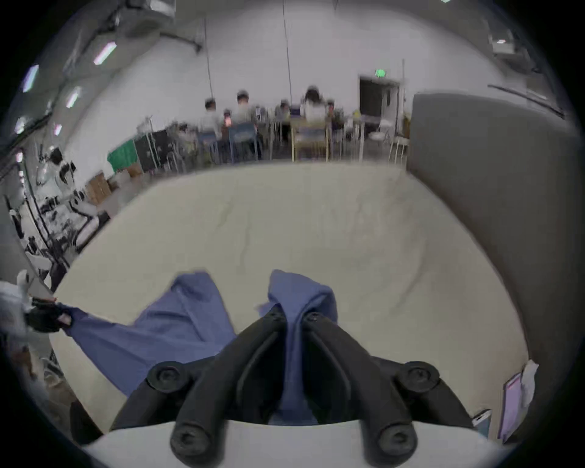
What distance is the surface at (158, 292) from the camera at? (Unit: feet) Roughly 1.1 feet from the viewpoint.
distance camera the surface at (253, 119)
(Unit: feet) It's roughly 7.9 feet from the lens.
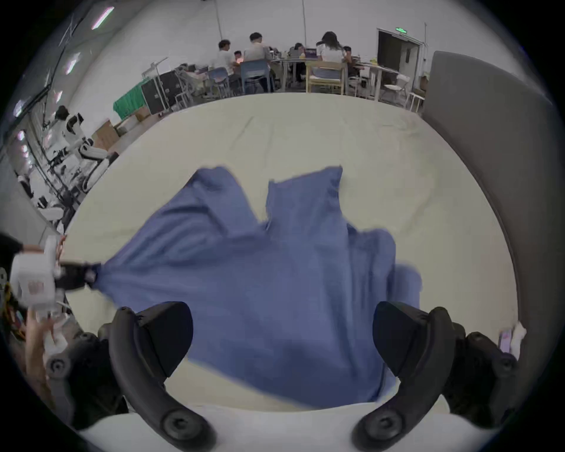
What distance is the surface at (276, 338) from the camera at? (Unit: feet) Roughly 0.6 feet from the viewpoint.
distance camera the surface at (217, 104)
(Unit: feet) It's roughly 3.0 feet from the lens.
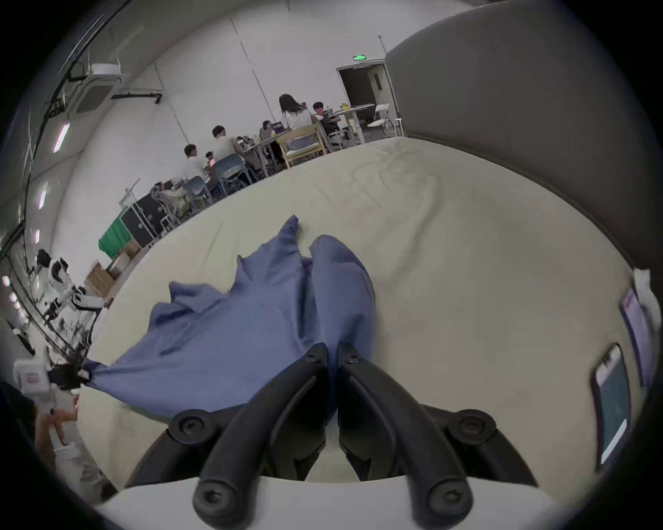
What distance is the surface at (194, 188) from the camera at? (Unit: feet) Roughly 8.8 feet from the viewpoint.
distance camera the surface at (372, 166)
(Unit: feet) It's roughly 2.0 feet from the lens.
